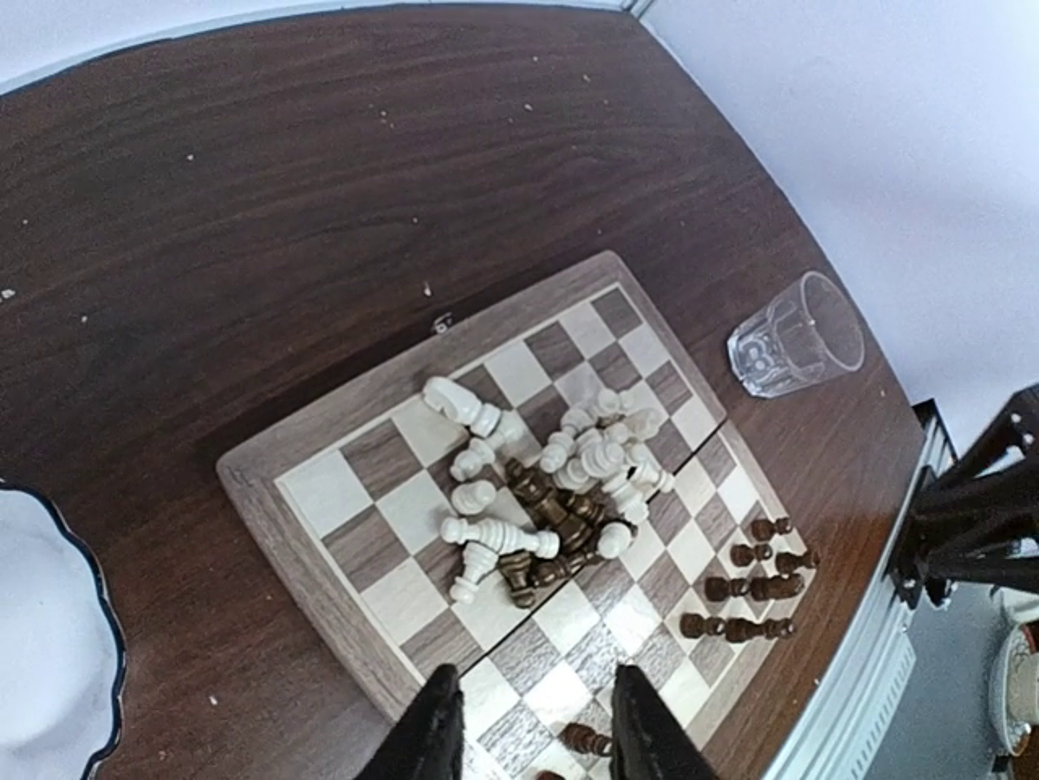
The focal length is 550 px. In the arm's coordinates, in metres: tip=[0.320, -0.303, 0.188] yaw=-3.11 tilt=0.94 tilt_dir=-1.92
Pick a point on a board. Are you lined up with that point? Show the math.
Board: pixel (341, 491)
Spot straight below the gripper: (383, 653)
Gap right in the picture: about -0.025 m
Gap up in the picture: about 0.071 m
Picture right, in the arm's axes = (cos(yaw), sin(yaw)) = (cos(-3.11), sin(-3.11)) = (-1.000, -0.032)
Picture up, in the arm's axes = (-sin(yaw), cos(yaw)) = (0.032, -1.000)
Move = gap right * picture right + gap up * picture up = -0.025 * (-1.000, -0.032) + 0.071 * (0.032, -1.000) = (0.027, -0.070) m
New position = tip + move = (0.320, -0.303) + (0.027, -0.070) = (0.347, -0.373) m
Length of the move = sqrt(0.027^2 + (-0.070)^2) = 0.075 m
Lined up (within 0.02 m)? 0.075 >= 0.02, so no
